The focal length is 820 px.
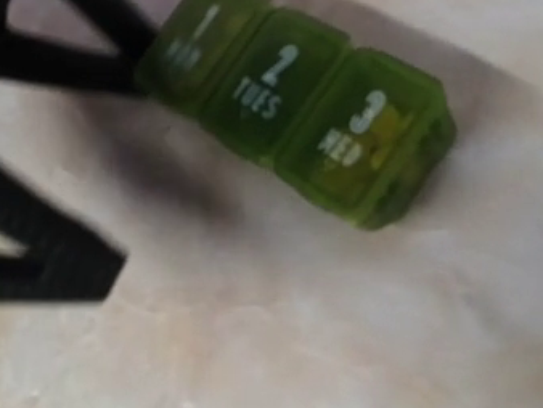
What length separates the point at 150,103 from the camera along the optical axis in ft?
0.845

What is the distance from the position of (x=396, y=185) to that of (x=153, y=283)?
81mm

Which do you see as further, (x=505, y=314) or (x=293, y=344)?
(x=293, y=344)

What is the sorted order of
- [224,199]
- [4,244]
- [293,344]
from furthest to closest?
[4,244], [224,199], [293,344]

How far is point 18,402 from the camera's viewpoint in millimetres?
243

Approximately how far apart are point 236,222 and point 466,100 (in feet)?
0.235

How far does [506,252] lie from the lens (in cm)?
19.7

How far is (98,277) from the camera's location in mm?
184

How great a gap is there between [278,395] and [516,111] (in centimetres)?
9.5

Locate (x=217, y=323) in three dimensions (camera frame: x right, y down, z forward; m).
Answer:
(-0.015, 0.033, 0.224)

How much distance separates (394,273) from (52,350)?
0.354 feet

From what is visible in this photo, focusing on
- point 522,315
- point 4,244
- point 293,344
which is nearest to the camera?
point 522,315

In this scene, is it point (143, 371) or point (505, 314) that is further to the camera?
point (143, 371)

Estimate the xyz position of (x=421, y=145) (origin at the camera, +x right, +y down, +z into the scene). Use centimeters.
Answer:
(3.6, -1.4, 19.4)

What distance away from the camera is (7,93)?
288 mm

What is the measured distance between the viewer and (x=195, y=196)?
0.785 ft

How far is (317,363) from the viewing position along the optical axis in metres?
0.208

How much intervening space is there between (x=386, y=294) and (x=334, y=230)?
0.023 metres

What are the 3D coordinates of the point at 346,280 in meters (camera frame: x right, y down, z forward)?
(0.019, 0.020, 0.212)

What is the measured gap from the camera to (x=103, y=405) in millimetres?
231

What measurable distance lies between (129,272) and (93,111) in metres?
0.059

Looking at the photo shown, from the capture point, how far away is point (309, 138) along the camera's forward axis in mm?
201

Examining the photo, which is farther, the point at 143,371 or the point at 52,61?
the point at 52,61
